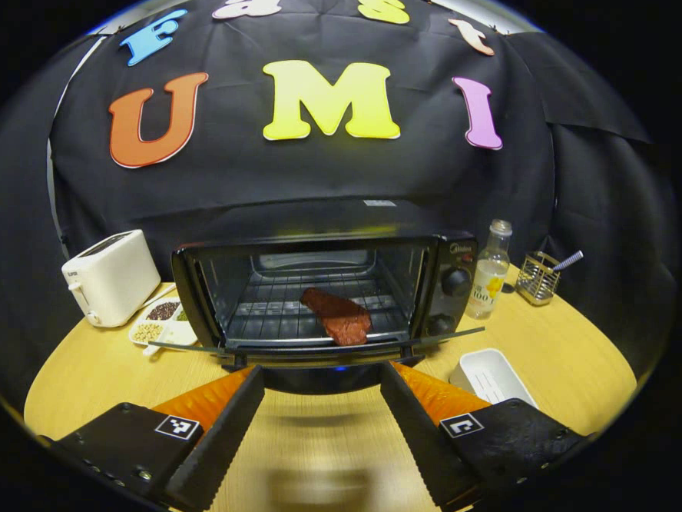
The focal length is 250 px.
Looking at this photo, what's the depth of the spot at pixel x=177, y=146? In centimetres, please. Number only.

42.7

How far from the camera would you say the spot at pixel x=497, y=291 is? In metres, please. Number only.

0.330

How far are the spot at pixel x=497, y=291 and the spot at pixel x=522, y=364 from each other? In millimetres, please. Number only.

139

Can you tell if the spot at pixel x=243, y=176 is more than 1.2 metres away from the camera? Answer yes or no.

No.

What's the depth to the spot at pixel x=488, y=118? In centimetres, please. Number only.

52.9

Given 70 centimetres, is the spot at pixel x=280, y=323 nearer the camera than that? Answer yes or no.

Yes.

